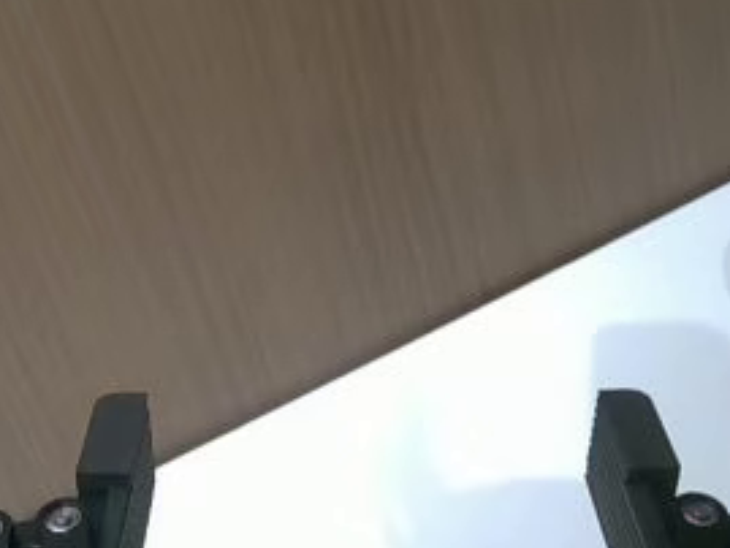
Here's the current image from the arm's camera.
The camera's distance to the spot at pixel (421,286) comes out to 470 mm.
Checking the spot at pixel (253,4) against the spot at pixel (351,383), the one with less depth is the spot at pixel (253,4).
Along the camera's viewing axis, the spot at pixel (432,514) is 377 mm out.
The distance from the spot at pixel (351,383) to the spot at pixel (432,514) is 91 mm.
The range from the camera to the spot at pixel (378,63) is 420 mm.
The distance of the spot at pixel (421,286) from the spot at pixel (82,343) is about 148 mm.
From where the picture was taken, the spot at pixel (82,343) is about 405 mm away.
